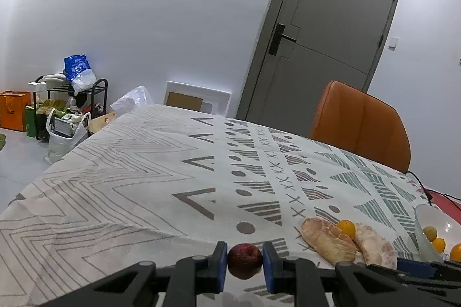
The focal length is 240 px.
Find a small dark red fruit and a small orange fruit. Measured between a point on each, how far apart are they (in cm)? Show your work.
Small dark red fruit: at (244, 258), depth ≈ 12.7 cm
Small orange fruit: at (347, 226), depth ≈ 25.4 cm
Difference across the image ≈ 11.5 cm
Depth difference = 25.4 - 12.7 = 12.7 cm
Straight-line distance = sqrt(difference across the image^2 + depth difference^2) = sqrt(11.5^2 + 12.7^2) = 17.1 cm
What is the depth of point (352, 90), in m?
0.760
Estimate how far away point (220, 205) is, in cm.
24.2
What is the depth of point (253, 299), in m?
0.169
